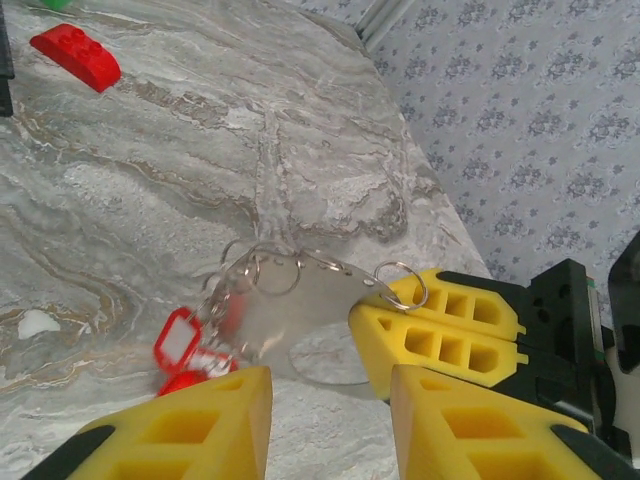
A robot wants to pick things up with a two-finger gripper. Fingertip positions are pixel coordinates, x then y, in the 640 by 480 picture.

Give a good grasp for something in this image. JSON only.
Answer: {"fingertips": [[30, 63], [119, 54]]}

